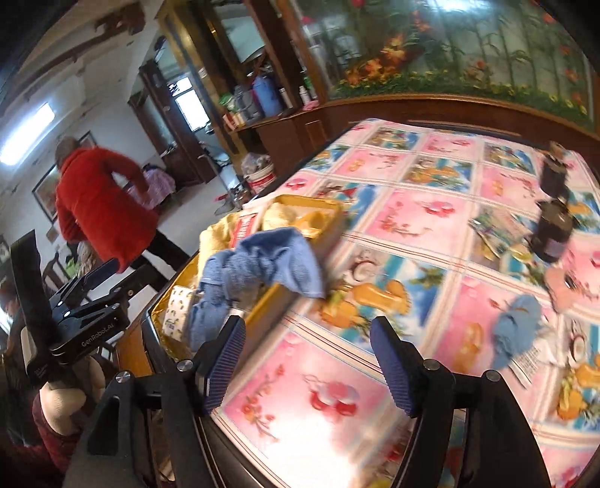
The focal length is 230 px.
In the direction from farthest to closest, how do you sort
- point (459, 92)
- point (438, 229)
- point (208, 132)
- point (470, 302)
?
point (208, 132), point (459, 92), point (438, 229), point (470, 302)

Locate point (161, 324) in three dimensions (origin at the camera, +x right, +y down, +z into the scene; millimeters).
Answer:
(-226, 104, 300)

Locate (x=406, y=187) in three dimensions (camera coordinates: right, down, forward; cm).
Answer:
(17.5, -12.4, 36.2)

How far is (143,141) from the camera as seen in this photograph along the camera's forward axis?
359.6 centimetres

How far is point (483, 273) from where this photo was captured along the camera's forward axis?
20.8 cm

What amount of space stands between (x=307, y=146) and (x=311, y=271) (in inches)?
60.30

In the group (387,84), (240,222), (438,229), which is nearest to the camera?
(438,229)

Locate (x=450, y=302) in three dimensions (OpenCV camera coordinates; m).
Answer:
(0.152, 0.046, 0.206)

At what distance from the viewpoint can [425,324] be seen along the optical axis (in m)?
0.203

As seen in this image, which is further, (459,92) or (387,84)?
(387,84)

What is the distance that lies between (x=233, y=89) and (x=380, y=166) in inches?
82.55

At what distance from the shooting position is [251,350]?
0.802ft

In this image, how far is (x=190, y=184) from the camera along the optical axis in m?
3.797

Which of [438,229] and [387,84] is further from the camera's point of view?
[387,84]

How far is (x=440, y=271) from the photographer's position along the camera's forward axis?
9.24 inches

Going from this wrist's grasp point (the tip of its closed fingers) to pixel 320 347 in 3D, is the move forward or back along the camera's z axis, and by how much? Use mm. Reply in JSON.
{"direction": "forward", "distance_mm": 100}

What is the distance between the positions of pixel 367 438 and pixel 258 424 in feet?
0.353

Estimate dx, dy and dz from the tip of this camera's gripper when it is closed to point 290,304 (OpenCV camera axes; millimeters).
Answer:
(-20, 20, 151)

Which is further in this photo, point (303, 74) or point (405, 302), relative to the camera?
point (303, 74)

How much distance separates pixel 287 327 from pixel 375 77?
1.428m

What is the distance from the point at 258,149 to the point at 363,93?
1.230 m

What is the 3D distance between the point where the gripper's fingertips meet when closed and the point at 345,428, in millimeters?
123

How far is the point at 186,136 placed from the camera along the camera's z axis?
119.18 inches

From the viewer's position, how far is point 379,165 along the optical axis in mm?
442

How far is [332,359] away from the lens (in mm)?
215

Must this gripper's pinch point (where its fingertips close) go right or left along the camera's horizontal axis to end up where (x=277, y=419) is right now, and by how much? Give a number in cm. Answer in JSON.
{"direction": "left", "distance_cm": 2.9}

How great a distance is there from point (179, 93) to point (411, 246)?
554.0 centimetres
